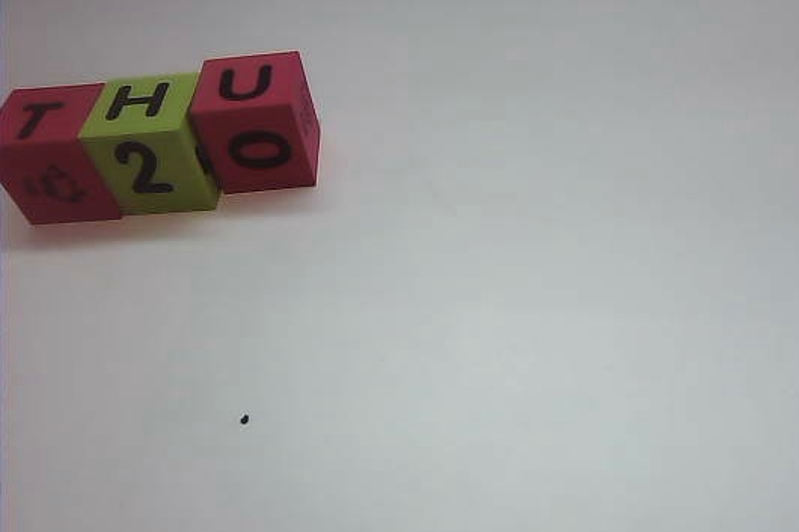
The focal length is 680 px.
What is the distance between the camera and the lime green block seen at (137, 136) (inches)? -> 13.0 in
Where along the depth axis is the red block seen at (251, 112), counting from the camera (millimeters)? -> 338 mm
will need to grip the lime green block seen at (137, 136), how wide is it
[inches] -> 2.0 in
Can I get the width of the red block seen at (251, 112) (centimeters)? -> 6.4 cm
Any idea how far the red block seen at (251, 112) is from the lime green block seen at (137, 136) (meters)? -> 0.054 m
